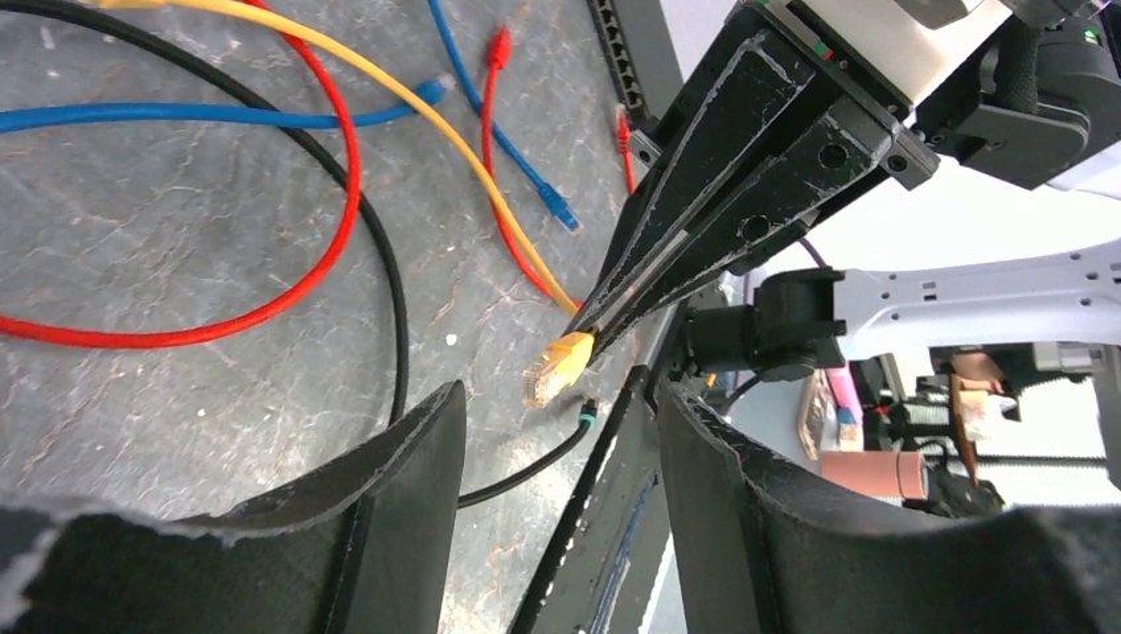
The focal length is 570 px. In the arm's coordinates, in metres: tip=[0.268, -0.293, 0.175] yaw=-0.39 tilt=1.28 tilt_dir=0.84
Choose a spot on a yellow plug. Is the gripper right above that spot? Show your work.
Yellow plug: at (558, 366)
Going straight down, the gripper lands at: (284, 419)
Offset right in the picture ≈ 0.018 m
Offset up in the picture ≈ 0.011 m
Picture right, in the arm's axes = (cos(yaw), sin(yaw)) = (cos(-0.39), sin(-0.39)) = (0.925, -0.380)
Picture up, in the arm's axes = (-sin(yaw), cos(yaw)) = (0.380, 0.925)
Move = offset right × picture right + offset up × picture up = 0.018 × (0.925, -0.380) + 0.011 × (0.380, 0.925) = (0.021, 0.003) m
New position = tip + move = (0.268, -0.293) + (0.021, 0.003) = (0.289, -0.290) m
Length of the move = √(0.021² + 0.003²) = 0.021 m
Lined up (within 0.02 m)? 0.021 ≥ 0.02, so no
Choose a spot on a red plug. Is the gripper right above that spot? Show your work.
Red plug: at (500, 52)
Going straight down, the gripper lands at: (284, 419)
Offset right in the picture ≈ 0.108 m
Offset up in the picture ≈ 0.252 m
Picture right, in the arm's axes = (cos(yaw), sin(yaw)) = (cos(-0.39), sin(-0.39)) = (0.925, -0.380)
Picture up, in the arm's axes = (-sin(yaw), cos(yaw)) = (0.380, 0.925)
Move = offset right × picture right + offset up × picture up = 0.108 × (0.925, -0.380) + 0.252 × (0.380, 0.925) = (0.196, 0.192) m
New position = tip + move = (0.268, -0.293) + (0.196, 0.192) = (0.464, -0.101) m
Length of the move = √(0.196² + 0.192²) = 0.274 m
Lined up (within 0.02 m)? 0.274 ≥ 0.02, so no
